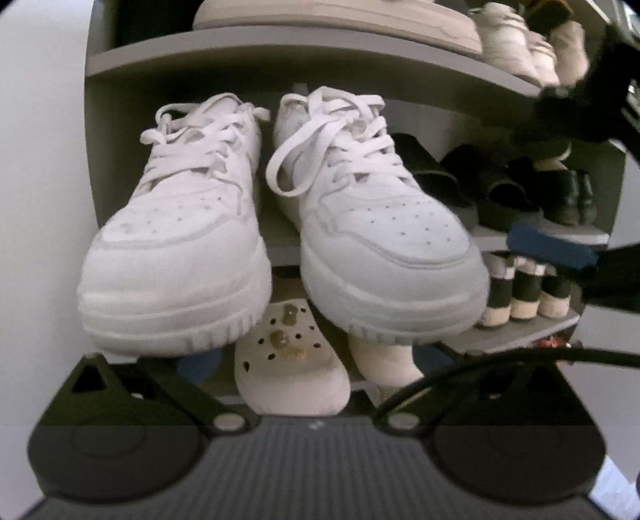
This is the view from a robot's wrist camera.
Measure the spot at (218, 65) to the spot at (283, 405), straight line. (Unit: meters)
0.31 m.
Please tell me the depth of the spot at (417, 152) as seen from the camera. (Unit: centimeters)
30 cm.
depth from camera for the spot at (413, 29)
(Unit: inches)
7 in.
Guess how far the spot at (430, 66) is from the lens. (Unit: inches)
8 in.
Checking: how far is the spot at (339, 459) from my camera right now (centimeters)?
5 cm.
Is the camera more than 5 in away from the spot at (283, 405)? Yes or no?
Yes.
